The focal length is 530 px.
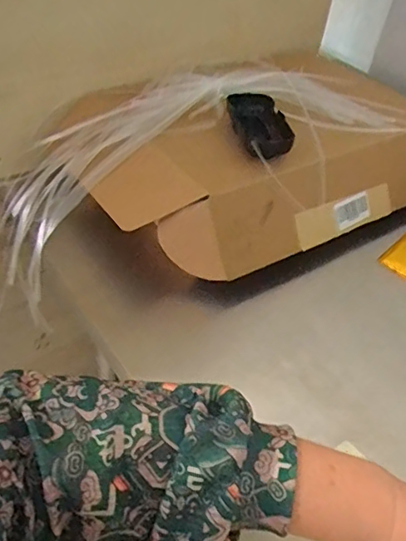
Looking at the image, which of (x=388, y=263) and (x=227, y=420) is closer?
(x=227, y=420)

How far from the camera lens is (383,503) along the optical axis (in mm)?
273

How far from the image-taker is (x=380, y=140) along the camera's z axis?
1.913 feet

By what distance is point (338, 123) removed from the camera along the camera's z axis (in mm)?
570

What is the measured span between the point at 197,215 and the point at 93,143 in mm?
147

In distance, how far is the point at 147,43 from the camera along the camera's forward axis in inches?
25.13

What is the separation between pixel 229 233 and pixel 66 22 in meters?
0.29

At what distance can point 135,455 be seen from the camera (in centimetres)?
27.7

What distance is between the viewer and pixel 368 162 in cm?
57.5

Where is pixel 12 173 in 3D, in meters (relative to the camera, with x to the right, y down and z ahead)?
(-0.224, -0.115, 0.640)

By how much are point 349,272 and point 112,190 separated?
0.26m

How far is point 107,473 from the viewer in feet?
0.90

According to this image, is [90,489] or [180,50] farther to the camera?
[180,50]

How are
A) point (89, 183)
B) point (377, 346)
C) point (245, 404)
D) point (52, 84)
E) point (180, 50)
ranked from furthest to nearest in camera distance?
point (180, 50)
point (52, 84)
point (89, 183)
point (377, 346)
point (245, 404)

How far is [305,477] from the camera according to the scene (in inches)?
10.81

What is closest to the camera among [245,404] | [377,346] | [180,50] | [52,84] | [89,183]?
[245,404]

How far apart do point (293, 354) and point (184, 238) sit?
14.5cm

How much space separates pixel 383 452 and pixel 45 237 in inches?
14.90

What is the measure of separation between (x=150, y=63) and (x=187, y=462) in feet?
1.73

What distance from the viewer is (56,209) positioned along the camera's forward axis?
1.804ft

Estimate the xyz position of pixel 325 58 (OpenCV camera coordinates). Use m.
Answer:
(0.199, -0.343, 0.854)

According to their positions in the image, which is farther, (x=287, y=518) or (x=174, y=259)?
(x=174, y=259)

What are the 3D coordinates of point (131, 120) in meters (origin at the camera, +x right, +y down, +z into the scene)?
(-0.074, -0.156, 0.557)
